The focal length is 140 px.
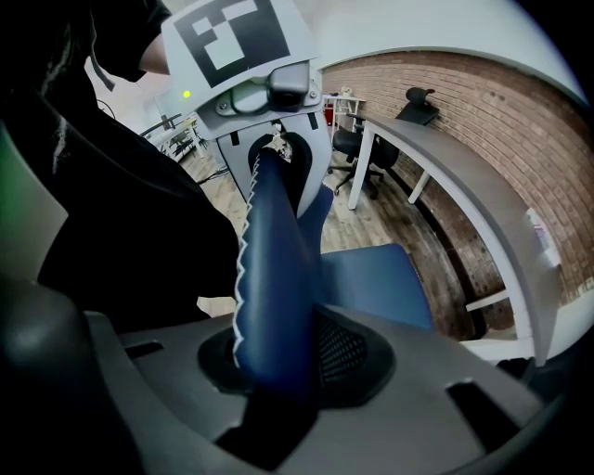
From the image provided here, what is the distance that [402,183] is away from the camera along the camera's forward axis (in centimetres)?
125.2

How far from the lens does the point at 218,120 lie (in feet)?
0.277

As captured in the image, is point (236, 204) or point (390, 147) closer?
point (390, 147)

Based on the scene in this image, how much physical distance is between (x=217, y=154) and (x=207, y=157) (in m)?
0.221

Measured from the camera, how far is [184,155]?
2.259m

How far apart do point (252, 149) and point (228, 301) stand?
3.054ft

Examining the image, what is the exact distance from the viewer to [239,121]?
0.089 metres

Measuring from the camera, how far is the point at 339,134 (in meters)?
1.057

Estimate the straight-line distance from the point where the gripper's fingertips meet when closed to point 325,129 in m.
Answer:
0.155

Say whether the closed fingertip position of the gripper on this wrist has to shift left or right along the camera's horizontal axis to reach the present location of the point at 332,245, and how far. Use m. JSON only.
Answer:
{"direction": "right", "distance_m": 0.255}

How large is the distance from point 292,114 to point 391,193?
60.24 inches

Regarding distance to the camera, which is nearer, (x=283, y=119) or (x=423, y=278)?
(x=283, y=119)

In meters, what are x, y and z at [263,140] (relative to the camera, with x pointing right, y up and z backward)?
(-0.031, 0.087, -0.109)

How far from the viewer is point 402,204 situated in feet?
3.754

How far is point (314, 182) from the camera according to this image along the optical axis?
0.139 m

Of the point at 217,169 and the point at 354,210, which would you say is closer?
the point at 354,210

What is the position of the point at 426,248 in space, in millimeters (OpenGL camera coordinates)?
(1026, -89, -880)

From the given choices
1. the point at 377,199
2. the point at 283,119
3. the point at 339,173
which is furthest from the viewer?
the point at 339,173

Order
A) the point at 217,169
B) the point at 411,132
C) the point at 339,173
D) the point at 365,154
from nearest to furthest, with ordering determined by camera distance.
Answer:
1. the point at 411,132
2. the point at 365,154
3. the point at 339,173
4. the point at 217,169

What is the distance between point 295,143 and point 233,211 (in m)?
1.262

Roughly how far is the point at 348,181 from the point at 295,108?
147.4 cm

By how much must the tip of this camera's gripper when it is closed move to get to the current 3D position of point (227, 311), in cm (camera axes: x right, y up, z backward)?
(-43.1, -41.1, -65.3)

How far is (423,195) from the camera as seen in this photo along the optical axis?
3.300 ft

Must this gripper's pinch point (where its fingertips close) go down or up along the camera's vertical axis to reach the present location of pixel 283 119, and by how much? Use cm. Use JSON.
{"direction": "up", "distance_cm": 15.2}

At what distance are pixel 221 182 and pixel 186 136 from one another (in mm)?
2360

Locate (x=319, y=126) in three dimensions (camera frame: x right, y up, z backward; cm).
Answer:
(2.0, 9.9, -10.5)

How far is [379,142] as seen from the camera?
102.3cm
